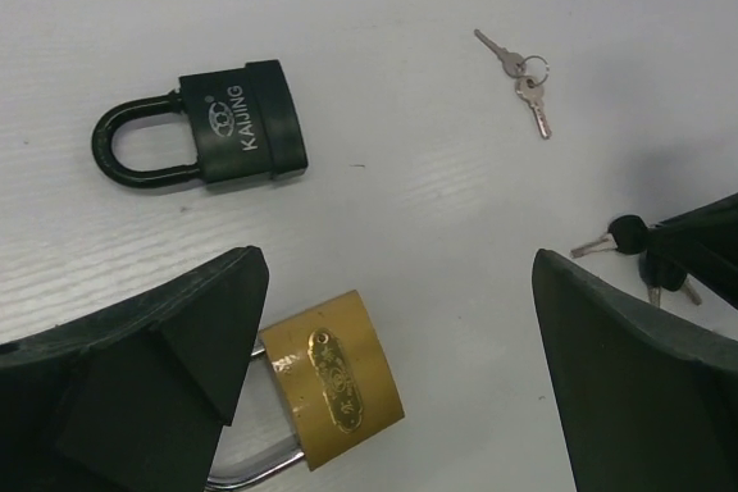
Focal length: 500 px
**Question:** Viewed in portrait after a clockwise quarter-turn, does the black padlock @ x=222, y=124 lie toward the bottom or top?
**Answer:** top

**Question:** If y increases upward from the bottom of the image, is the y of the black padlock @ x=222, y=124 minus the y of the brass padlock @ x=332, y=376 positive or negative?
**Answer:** positive

